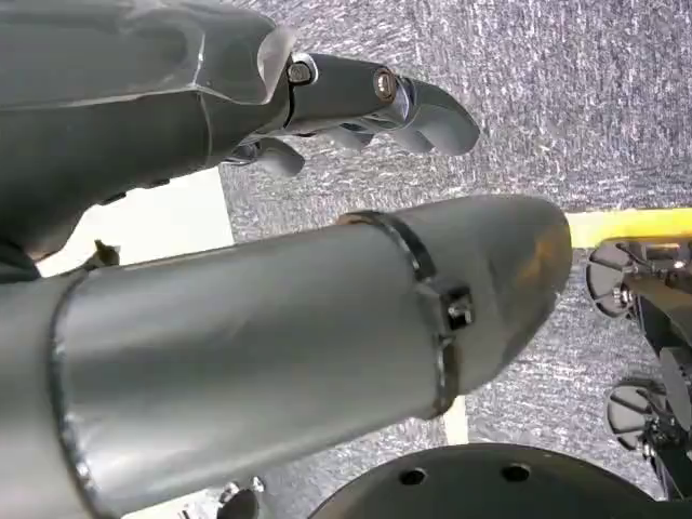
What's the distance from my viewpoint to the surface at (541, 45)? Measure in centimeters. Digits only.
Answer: 54.8
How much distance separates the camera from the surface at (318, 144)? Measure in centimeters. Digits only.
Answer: 81.0
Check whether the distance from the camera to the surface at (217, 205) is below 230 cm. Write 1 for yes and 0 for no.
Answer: 1
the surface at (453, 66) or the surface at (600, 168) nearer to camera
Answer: surface at (600, 168)
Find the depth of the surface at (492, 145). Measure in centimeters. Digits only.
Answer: 60.9
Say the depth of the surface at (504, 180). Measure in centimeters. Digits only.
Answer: 60.7
